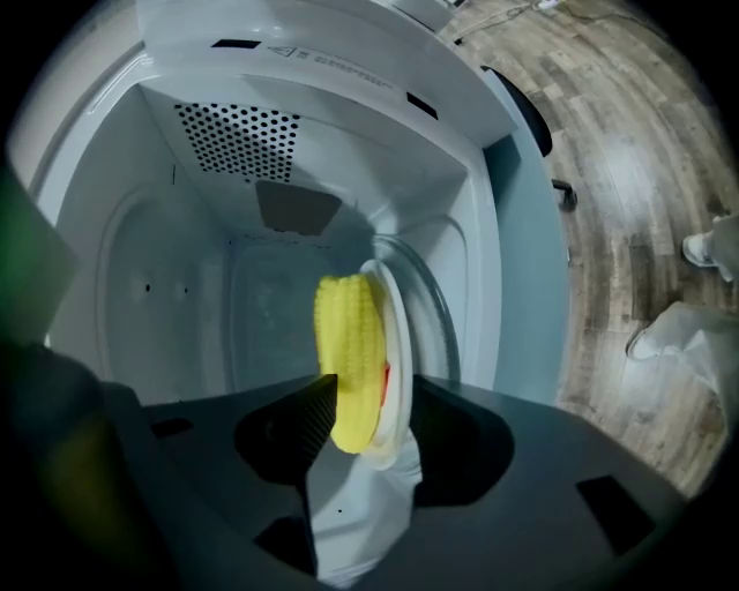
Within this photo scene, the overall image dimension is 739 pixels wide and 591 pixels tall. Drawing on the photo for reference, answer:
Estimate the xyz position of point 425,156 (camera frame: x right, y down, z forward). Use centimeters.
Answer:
(3.1, -7.7, 8.0)

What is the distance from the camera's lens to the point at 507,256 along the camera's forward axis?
9.9 cm

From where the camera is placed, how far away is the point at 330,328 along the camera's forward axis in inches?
4.11

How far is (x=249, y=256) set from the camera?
0.24 meters

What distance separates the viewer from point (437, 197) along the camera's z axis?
10.3cm

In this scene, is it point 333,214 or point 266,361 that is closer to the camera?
point 333,214

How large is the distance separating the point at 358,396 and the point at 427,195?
0.14 metres

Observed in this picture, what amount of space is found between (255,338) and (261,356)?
0.095 ft

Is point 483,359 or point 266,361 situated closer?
point 483,359

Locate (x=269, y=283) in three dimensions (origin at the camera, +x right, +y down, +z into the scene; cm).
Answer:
(-15.7, -1.5, 25.0)

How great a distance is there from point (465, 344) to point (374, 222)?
0.14m

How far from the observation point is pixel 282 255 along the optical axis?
0.25m

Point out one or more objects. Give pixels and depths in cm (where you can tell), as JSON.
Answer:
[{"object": "yellow corn cob", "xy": [350, 358], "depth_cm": 9.9}, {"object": "white plate", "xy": [400, 346]}]

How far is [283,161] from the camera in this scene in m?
0.09

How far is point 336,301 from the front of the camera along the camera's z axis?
0.10m

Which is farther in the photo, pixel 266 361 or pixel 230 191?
pixel 266 361

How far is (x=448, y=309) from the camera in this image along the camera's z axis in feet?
0.31

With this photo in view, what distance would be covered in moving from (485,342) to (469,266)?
0.143ft
